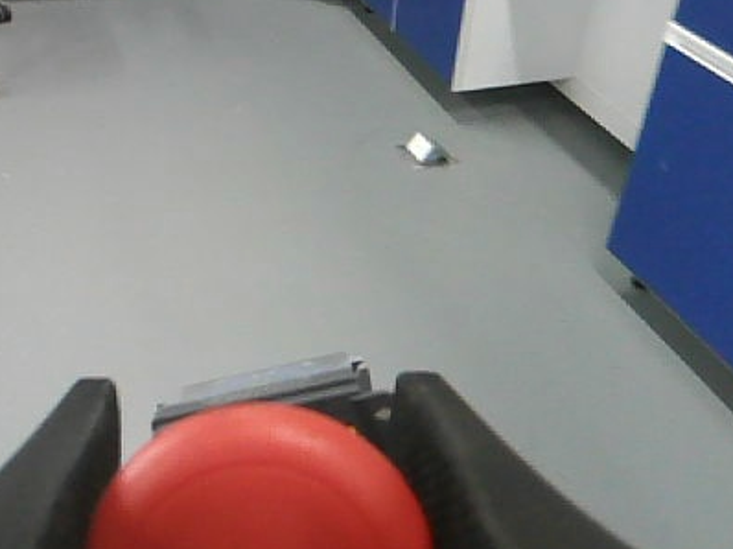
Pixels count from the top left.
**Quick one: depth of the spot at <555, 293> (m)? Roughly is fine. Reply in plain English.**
It's about 1.8 meters away.

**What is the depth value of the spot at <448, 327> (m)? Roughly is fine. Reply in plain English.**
Approximately 1.7 meters.

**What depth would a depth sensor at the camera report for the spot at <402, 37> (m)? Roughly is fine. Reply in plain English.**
It's 2.6 meters away.

